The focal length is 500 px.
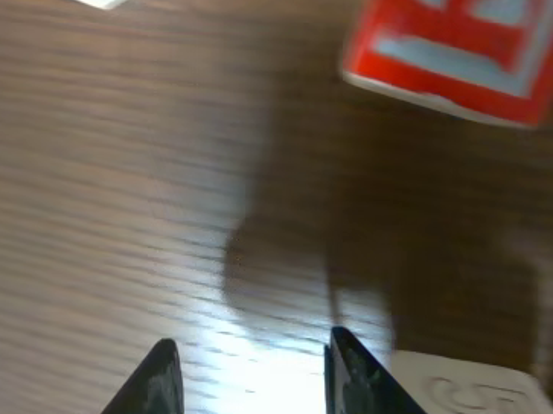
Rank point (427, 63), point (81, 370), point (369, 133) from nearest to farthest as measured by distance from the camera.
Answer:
point (427, 63) → point (369, 133) → point (81, 370)

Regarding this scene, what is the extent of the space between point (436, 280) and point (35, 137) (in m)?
0.10

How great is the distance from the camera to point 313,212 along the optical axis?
11.3cm

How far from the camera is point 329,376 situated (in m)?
0.10

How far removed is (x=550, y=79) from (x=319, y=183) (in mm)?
50

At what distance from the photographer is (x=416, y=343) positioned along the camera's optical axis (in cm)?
11.4

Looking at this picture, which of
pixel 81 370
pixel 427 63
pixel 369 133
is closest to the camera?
pixel 427 63

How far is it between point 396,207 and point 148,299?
0.209 ft

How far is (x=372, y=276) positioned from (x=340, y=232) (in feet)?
0.04

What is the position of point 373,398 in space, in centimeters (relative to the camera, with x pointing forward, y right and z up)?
(6.8, 1.3, -2.6)

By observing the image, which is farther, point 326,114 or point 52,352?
point 52,352

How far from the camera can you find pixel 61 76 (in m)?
0.12

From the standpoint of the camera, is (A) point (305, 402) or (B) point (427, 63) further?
(A) point (305, 402)

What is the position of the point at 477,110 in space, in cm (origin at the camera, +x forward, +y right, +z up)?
(7.6, 3.0, 1.4)

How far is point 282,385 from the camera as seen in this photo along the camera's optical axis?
12.1cm

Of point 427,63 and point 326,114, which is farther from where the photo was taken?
point 326,114

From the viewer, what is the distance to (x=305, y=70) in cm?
10.8

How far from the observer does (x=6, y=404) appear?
0.442 ft

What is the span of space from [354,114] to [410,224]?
27 millimetres

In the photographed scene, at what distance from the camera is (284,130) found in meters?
0.11

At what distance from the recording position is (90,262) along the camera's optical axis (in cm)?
12.3

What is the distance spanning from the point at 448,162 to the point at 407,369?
0.04m

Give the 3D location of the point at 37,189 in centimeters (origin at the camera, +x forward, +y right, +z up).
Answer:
(12.2, -6.1, 0.4)
